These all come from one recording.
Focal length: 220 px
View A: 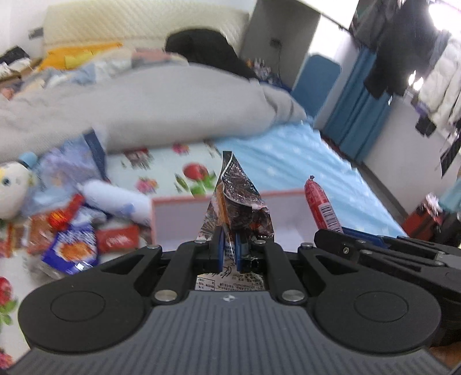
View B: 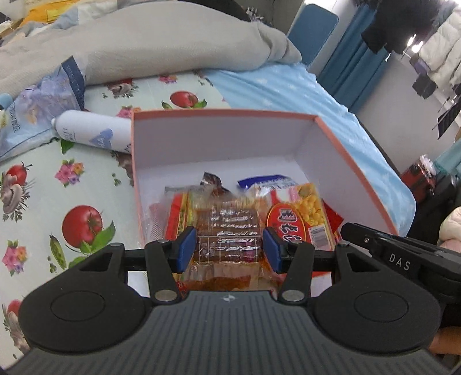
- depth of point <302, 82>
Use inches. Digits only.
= 31.0
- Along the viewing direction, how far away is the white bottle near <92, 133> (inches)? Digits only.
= 12.1
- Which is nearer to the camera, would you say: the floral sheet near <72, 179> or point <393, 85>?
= floral sheet near <72, 179>
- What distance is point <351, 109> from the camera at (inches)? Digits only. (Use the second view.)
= 79.4
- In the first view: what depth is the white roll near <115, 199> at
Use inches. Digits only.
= 15.1
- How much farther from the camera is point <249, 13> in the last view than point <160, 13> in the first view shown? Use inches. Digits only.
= 11.6
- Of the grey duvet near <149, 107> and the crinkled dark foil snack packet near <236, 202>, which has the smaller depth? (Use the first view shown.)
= crinkled dark foil snack packet
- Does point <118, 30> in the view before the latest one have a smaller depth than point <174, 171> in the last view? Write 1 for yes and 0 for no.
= 0
